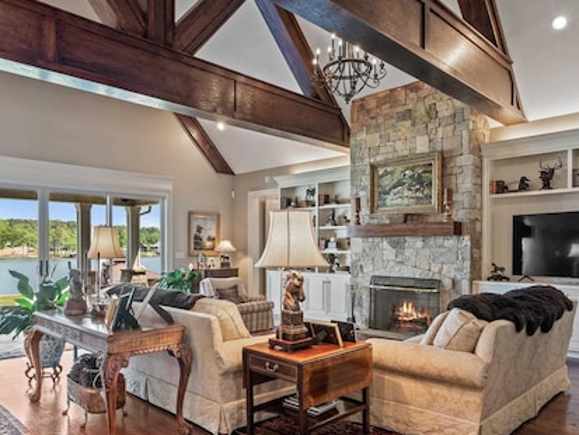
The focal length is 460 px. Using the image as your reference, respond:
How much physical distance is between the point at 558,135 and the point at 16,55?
575 centimetres

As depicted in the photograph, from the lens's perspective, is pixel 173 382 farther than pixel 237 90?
No

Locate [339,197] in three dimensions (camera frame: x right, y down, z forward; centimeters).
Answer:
(90, -35, 842)

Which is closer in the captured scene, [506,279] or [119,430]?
[119,430]

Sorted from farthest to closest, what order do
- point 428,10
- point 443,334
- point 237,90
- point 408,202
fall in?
point 408,202
point 237,90
point 428,10
point 443,334

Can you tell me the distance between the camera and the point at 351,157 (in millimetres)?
7319

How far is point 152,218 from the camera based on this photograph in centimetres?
913

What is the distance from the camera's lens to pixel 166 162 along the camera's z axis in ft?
30.2

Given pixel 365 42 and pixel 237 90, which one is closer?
pixel 365 42

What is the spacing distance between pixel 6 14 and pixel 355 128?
4.91 metres

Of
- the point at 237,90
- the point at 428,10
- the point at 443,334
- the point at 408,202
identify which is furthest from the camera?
the point at 408,202

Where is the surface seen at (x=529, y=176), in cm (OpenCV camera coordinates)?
(311, -52, 619)

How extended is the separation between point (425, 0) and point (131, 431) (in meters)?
3.99

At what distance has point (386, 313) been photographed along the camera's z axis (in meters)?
6.82

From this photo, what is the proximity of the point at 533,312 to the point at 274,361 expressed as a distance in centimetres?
187

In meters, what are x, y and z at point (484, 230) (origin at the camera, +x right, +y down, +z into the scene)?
(2.60, 0.19, 6.30)

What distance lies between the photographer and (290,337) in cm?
286

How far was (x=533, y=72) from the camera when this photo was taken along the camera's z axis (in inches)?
223

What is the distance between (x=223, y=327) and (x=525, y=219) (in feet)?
14.7

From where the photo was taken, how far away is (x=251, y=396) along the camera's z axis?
9.76ft

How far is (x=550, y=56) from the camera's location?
548 cm

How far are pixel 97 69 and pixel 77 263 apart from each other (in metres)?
4.57

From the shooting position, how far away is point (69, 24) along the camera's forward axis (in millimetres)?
3987
